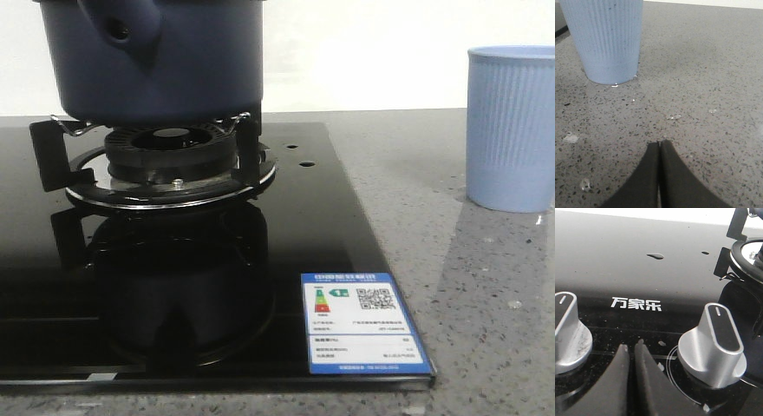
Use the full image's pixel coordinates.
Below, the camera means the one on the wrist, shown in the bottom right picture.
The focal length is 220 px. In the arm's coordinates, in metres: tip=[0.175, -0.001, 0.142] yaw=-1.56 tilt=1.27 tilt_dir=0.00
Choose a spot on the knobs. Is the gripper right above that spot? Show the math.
Knobs: pixel (557, 333)
Spot straight below the gripper: (626, 397)
Gap right in the picture ≈ -0.041 m
Gap up in the picture ≈ 0.013 m
Picture right, in the arm's axes = (cos(yaw), sin(yaw)) = (cos(-1.56), sin(-1.56)) = (0.011, -1.000)
Picture up, in the arm's axes = (-sin(yaw), cos(yaw)) = (1.000, 0.011)
Move = gap right × picture right + gap up × picture up = -0.041 × (0.011, -1.000) + 0.013 × (1.000, 0.011) = (0.013, 0.041) m
Target = tip + move = (0.175, -0.001) + (0.013, 0.041) = (0.188, 0.040) m
Length of the move = √(0.013² + 0.041²) = 0.043 m
Lined up (within 0.02 m)? 0.043 ≥ 0.02, so no
